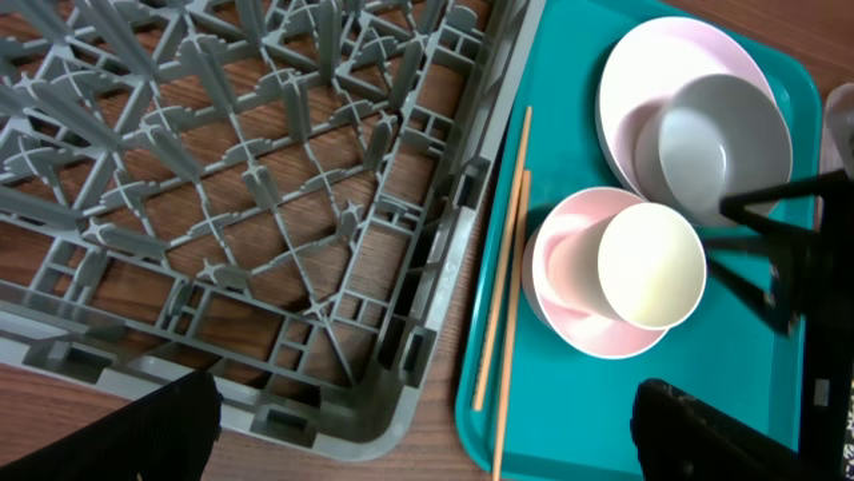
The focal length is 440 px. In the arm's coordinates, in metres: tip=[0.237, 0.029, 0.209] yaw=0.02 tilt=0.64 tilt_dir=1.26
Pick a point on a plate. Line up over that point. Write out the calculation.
Plate: at (641, 67)
Where the gripper would land: (354, 332)
Gap right in the image ≈ 0.240 m
Gap up in the image ≈ 0.225 m
Image right, in the arm's axes = (cos(yaw), sin(yaw)) = (cos(0.02), sin(0.02)) = (1.000, 0.020)
Image up, in the arm's axes = (-sin(yaw), cos(yaw)) = (-0.020, 1.000)
Move = gap right × image right + gap up × image up = 0.240 × (1.000, 0.020) + 0.225 × (-0.020, 1.000) = (0.235, 0.230) m
New position = tip + move = (0.237, 0.029) + (0.235, 0.230) = (0.472, 0.259) m
Length of the move = √(0.235² + 0.230²) = 0.329 m
Lined up to begin with (within 0.02 m)? 0.329 ≥ 0.02, so no
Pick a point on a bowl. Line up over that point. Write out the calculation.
Bowl: at (721, 139)
Where the gripper would land: (354, 332)
Gap right in the image ≈ 0.311 m
Gap up in the image ≈ 0.164 m
Image right, in the arm's axes = (cos(yaw), sin(yaw)) = (cos(0.02), sin(0.02)) = (1.000, 0.020)
Image up, in the arm's axes = (-sin(yaw), cos(yaw)) = (-0.020, 1.000)
Move = gap right × image right + gap up × image up = 0.311 × (1.000, 0.020) + 0.164 × (-0.020, 1.000) = (0.308, 0.170) m
New position = tip + move = (0.237, 0.029) + (0.308, 0.170) = (0.545, 0.199) m
Length of the move = √(0.308² + 0.170²) = 0.352 m
Lined up to begin with (within 0.02 m)? 0.352 ≥ 0.02, so no
